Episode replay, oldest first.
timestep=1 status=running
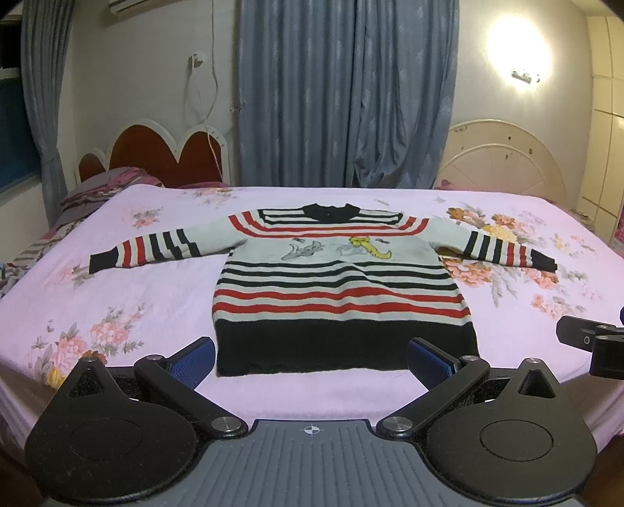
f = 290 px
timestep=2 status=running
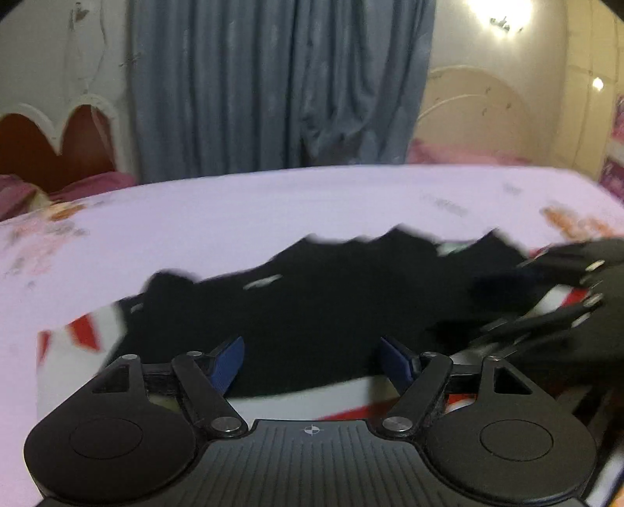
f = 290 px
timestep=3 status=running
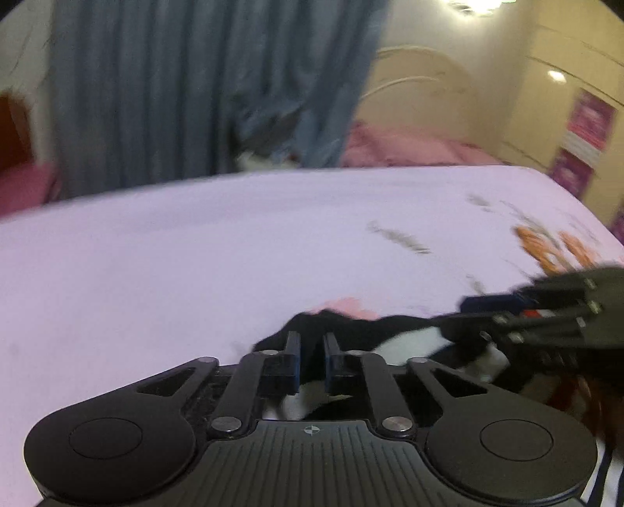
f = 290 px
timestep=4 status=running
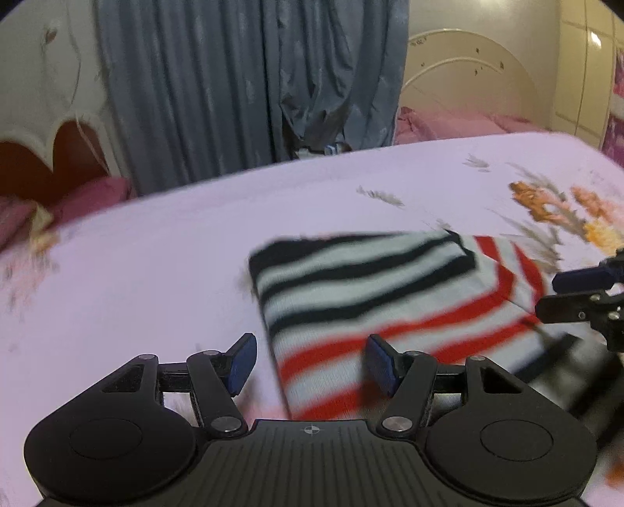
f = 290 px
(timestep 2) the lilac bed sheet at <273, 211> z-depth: 0.31 m
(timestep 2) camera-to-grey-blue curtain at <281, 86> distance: 1.20 m
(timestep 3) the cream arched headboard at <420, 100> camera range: 1.60 m
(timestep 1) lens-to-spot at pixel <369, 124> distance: 1.83 m
